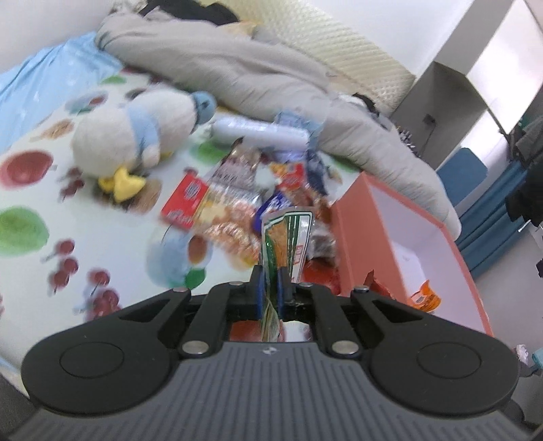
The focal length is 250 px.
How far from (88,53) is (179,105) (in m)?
0.569

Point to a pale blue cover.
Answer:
(40, 84)

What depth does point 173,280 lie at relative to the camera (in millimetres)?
273

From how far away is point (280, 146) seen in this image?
21.39 inches

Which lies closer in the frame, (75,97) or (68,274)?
(68,274)

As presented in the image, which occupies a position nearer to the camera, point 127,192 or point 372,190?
point 127,192

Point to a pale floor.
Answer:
(509, 299)

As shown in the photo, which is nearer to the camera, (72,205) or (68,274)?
(68,274)

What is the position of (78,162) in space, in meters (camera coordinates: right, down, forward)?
(-0.252, -0.066, 0.257)

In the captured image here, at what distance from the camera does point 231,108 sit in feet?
2.144

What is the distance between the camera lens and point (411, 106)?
1780mm

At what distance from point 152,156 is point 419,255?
2.154 feet

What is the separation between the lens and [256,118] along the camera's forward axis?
670 mm

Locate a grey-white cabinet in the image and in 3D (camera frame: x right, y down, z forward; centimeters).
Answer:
(451, 95), at (157.3, -102.5, 161.7)

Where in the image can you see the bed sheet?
[44, 203]

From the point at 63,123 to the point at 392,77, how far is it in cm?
208.6

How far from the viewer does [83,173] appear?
299 mm

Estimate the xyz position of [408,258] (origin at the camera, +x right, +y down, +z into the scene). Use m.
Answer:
(0.352, 0.117, 0.575)

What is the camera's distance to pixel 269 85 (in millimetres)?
661

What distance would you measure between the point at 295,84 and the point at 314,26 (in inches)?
48.32

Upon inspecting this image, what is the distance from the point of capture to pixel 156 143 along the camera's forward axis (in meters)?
0.315
